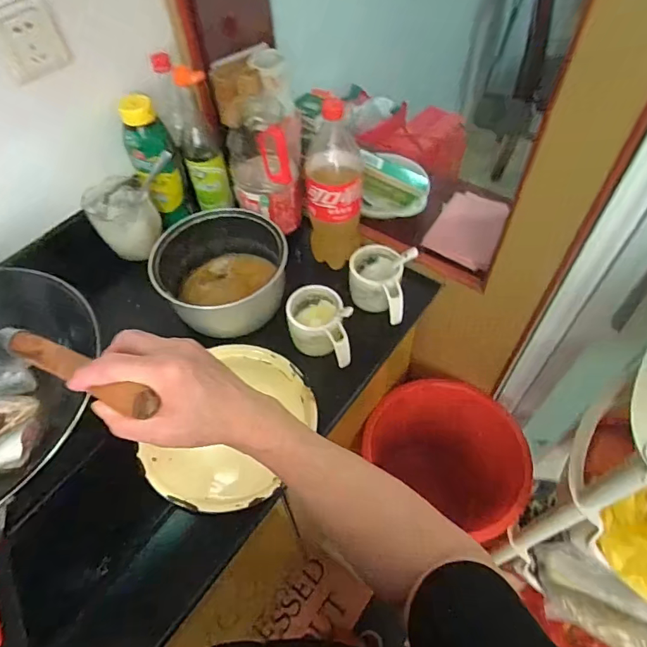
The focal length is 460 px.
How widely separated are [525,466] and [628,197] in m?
0.50

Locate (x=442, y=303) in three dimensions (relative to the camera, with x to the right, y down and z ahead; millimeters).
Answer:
(214, -36, 825)

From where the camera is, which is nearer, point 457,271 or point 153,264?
point 153,264

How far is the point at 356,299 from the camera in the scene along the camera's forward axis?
76.3 cm

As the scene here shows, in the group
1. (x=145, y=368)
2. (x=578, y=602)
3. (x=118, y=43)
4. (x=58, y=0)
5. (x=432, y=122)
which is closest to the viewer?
(x=145, y=368)

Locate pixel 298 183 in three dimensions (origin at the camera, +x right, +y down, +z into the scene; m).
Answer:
(-0.044, -0.245, 0.800)

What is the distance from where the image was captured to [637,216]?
0.56 m

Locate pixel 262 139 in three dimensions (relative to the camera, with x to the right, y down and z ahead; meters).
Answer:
(-0.096, -0.288, 0.716)

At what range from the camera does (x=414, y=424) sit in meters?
0.99

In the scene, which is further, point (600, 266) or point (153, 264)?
point (153, 264)

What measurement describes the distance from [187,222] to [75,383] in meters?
0.45

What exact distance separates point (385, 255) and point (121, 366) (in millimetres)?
489

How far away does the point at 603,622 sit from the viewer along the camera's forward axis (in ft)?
2.53

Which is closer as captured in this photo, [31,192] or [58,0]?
[58,0]

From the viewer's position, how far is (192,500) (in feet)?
1.89

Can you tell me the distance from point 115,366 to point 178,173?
0.56 m

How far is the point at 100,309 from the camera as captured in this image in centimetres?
95.0

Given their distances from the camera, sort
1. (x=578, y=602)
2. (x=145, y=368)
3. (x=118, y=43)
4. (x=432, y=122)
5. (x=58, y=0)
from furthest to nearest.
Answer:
1. (x=432, y=122)
2. (x=578, y=602)
3. (x=118, y=43)
4. (x=58, y=0)
5. (x=145, y=368)

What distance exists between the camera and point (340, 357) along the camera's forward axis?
2.177 ft

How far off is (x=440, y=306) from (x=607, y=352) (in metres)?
0.27

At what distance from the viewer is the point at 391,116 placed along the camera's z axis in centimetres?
113.3

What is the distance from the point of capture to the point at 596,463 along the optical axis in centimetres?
69.8

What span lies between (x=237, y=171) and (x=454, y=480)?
72.4 centimetres
